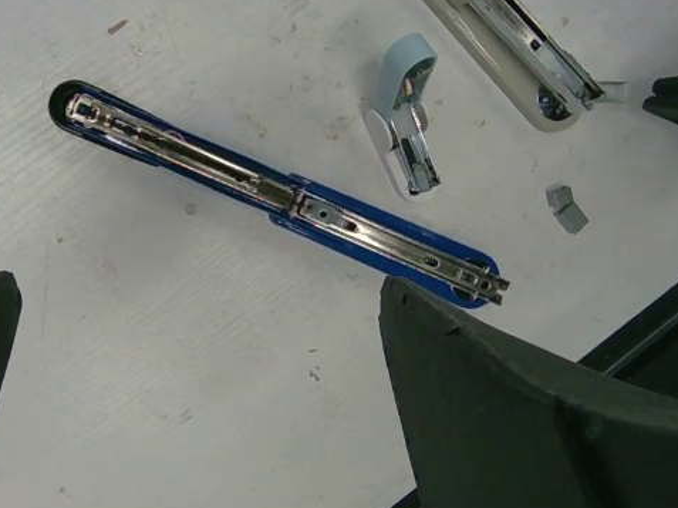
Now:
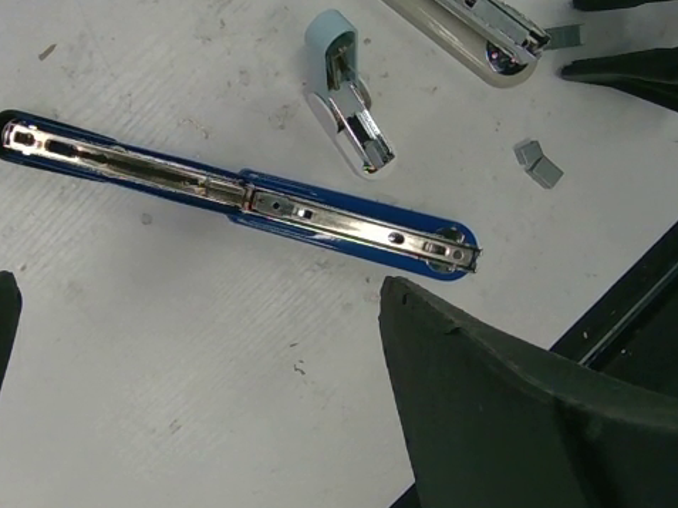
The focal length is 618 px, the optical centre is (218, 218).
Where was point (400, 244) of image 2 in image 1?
[432, 267]
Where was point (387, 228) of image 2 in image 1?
[423, 250]
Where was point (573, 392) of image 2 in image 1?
on the gripper
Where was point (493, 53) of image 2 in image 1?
[544, 97]
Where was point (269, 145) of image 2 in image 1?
[320, 153]
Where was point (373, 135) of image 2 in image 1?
[421, 159]
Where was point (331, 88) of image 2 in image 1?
[394, 108]
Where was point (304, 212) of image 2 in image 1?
[349, 224]
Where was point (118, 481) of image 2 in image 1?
[122, 464]
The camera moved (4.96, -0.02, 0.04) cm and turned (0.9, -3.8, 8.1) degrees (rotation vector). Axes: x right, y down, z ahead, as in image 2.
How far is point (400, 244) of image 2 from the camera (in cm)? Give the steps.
Same point in image 1: (432, 267)
Lens distortion: small
Corrected for the turn = (432, 267) rotated by (-0.9, 3.8, -8.1) degrees = (485, 244)
Shift in x = 485 − 400 = 85 px
Pixels from centre = 485 − 218 = 267 px
Depth = (focal length × move right − pixels from centre × move ahead) ÷ shift = (618 × 4.96 − 267 × 0.04) ÷ 85 = (3065.28 − 10.68) ÷ 85 = 3054.6 ÷ 85 = 35.9 cm
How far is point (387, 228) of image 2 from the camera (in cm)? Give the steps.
Same point in image 1: (423, 250)
Lens distortion: small
Corrected for the turn = (423, 250) rotated by (-0.9, 3.8, -8.1) degrees = (473, 228)
Shift in x = 473 − 387 = 86 px
Pixels from centre = 473 − 218 = 255 px
Depth = (focal length × move right − pixels from centre × move ahead) ÷ shift = (618 × 4.96 − 255 × 0.04) ÷ 86 = (3065.28 − 10.2) ÷ 86 = 3055.08 ÷ 86 = 35.5 cm
